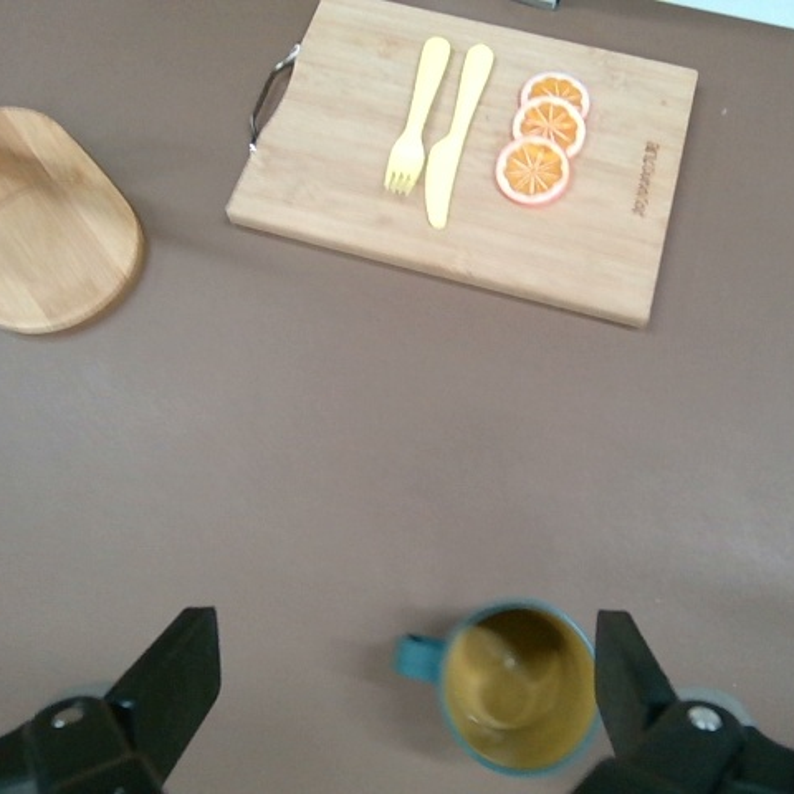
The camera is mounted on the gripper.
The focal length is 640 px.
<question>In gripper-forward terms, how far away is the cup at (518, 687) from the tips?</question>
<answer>8.2 in</answer>
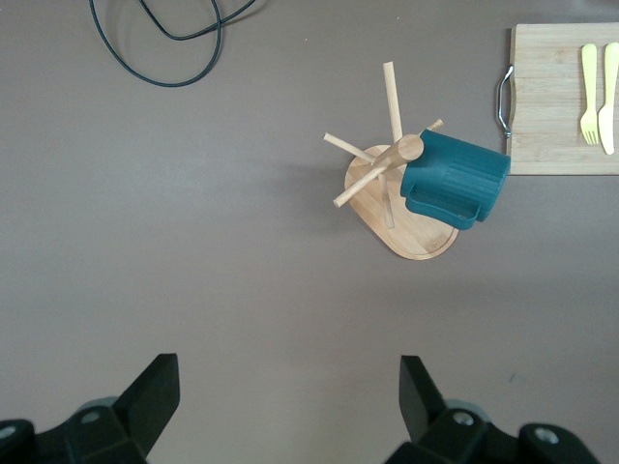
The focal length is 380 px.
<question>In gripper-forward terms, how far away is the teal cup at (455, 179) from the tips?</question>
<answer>8.6 in</answer>
